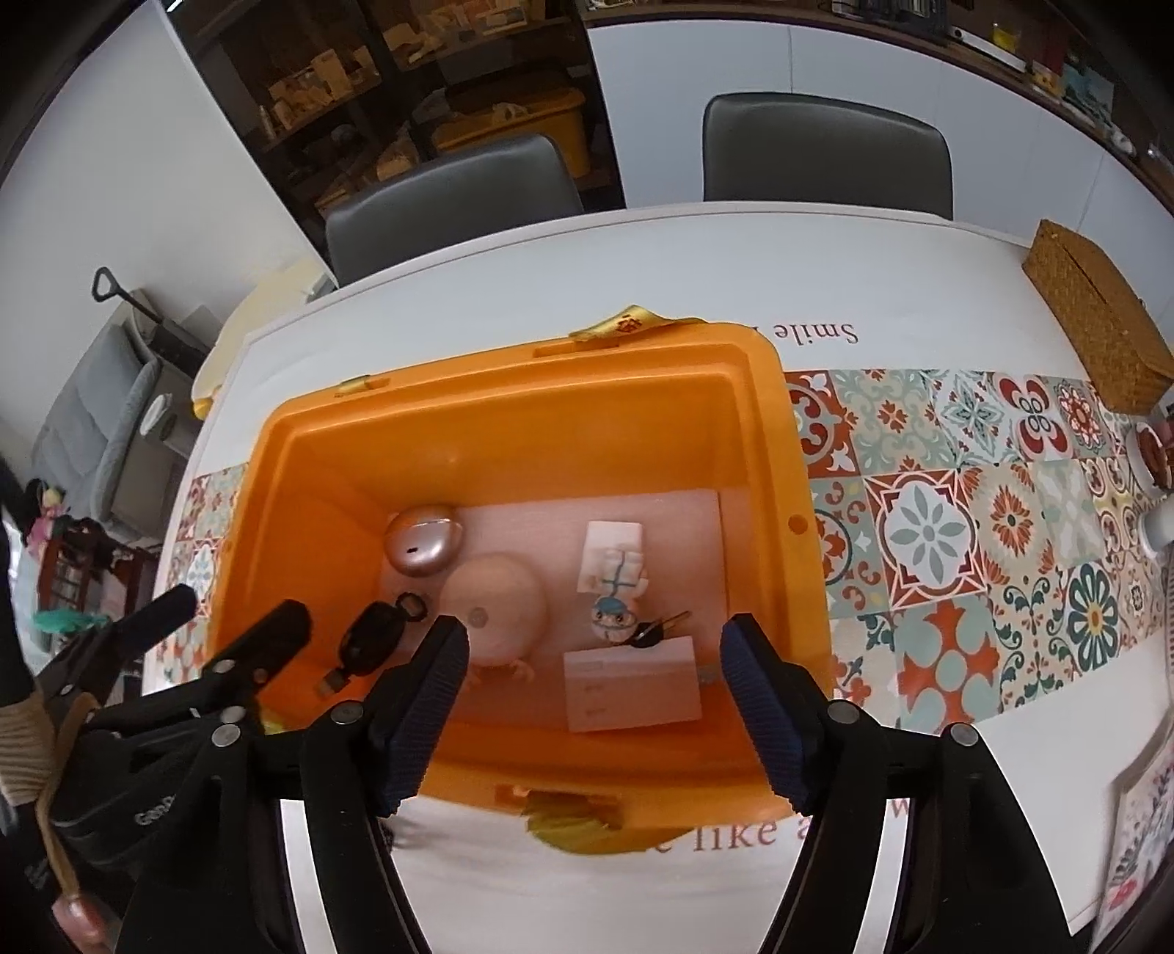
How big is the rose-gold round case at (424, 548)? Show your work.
Physical size ≈ 4.8 cm
Endpoints: (417, 507), (430, 575)
Size in pixels = √((430 - 417)² + (575 - 507)²) = 69 px
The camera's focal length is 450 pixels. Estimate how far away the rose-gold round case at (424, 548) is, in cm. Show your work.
Distance = focal length × physical size / size in pixels = 450 × 4.8 / 69 = 31.3 cm
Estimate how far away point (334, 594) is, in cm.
27.1
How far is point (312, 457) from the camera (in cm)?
25.2
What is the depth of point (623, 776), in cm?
12.8
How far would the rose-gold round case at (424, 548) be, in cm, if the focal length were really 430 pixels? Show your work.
Distance = focal length × physical size / size in pixels = 430 × 4.8 / 69 = 29.9 cm
